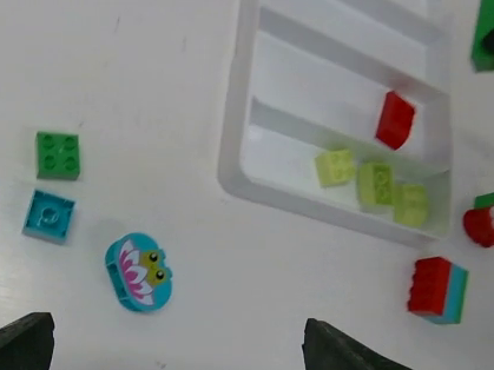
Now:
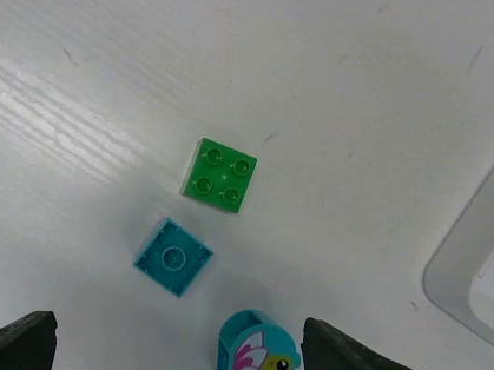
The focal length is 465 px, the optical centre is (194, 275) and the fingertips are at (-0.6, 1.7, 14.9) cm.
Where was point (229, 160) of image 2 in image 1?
[59, 140]
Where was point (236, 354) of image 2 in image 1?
[119, 260]
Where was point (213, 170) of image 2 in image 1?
[51, 149]
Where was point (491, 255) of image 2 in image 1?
[241, 140]
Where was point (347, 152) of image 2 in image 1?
[134, 118]
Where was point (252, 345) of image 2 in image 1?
[127, 250]
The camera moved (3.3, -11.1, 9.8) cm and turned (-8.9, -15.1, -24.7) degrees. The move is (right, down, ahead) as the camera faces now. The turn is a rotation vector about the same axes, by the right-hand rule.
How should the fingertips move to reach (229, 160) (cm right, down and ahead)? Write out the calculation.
In image 1: (59, 140)
Lens distortion: small
With the camera's turn undone = (59, 140) rotated by (8.9, 15.1, 24.7) degrees = (264, 43)
Shift in y = 43 - 160 = -117 px
Pixels from centre = 43 - 275 = -232 px
Depth = (focal length · move down - pixels from centre · move ahead) / shift = (465 · (-11.1) - (-232) · 9.8) / (-117) = (-5161.5 - (-2273.6)) / (-117) = -2887.9 / (-117) = 24.7 cm
Right of the camera = (x - centre x) · depth / focal length = (229 - 194) · 24.7 / 465 = 1.9 cm
Down from the camera = (y - centre y) · depth / focal length = (160 - 275) · 24.7 / 465 = -6.1 cm
Offset = (right, down, depth) - fingertips = (1.9, -6.1, 24.7) - (-0.6, 1.7, 14.9) = (2.5, -7.8, 9.8) cm
Would closing now pinch that exact spot? no
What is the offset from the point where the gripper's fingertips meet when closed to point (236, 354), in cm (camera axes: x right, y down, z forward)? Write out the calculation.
In image 1: (119, 260)
Lens distortion: small
With the camera's turn undone = (119, 260) rotated by (8.9, 15.1, 24.7) degrees = (268, 185)
Shift in y = 185 - 354 = -169 px
Pixels from centre = 185 - 275 = -90 px
Depth = (focal length · move down - pixels from centre · move ahead) / shift = (465 · (-11.1) - (-90) · 9.8) / (-169) = (-5161.5 - (-882)) / (-169) = -4279.5 / (-169) = 25.3 cm
Right of the camera = (x - centre x) · depth / focal length = (236 - 194) · 25.3 / 465 = 2.3 cm
Down from the camera = (y - centre y) · depth / focal length = (354 - 275) · 25.3 / 465 = 4.3 cm
Offset = (right, down, depth) - fingertips = (2.3, 4.3, 25.3) - (-0.6, 1.7, 14.9) = (2.9, 2.6, 10.4) cm
Would closing now pinch that exact spot? no
